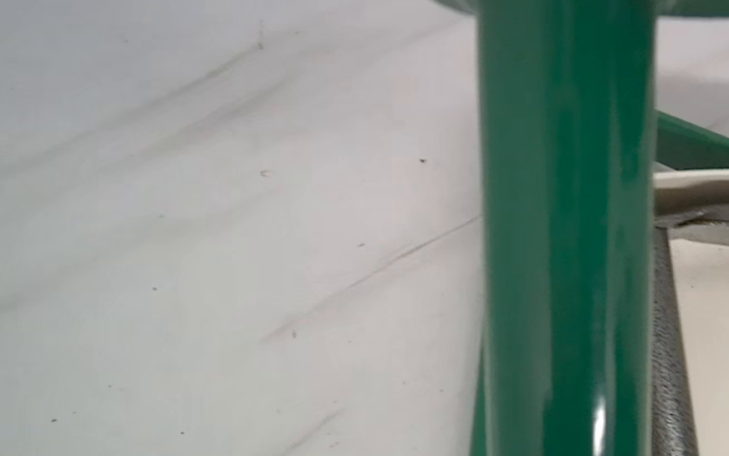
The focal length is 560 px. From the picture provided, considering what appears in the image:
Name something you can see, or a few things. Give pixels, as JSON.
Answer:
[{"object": "green hoe", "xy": [562, 278]}]

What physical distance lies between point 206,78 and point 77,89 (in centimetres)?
6.0

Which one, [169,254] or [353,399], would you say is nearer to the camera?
[353,399]

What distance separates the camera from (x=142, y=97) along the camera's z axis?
1.099ft

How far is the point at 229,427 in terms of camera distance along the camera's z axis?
11.74 inches

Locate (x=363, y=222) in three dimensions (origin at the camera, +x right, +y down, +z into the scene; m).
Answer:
(0.003, -0.002, 0.303)

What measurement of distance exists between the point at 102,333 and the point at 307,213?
0.106m

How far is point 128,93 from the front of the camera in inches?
13.26

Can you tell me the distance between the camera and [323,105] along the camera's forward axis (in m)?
0.318

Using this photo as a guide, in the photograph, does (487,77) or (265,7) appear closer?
(487,77)

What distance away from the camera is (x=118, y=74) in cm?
33.9

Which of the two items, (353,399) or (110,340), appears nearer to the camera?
(353,399)

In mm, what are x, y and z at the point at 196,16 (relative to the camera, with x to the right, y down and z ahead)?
(-78, -101, 338)

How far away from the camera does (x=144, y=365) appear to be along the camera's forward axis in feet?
1.021

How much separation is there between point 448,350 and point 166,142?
171 millimetres

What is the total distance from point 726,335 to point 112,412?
0.302 m

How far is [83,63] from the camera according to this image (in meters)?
0.344

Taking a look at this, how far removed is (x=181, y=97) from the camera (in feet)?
1.087
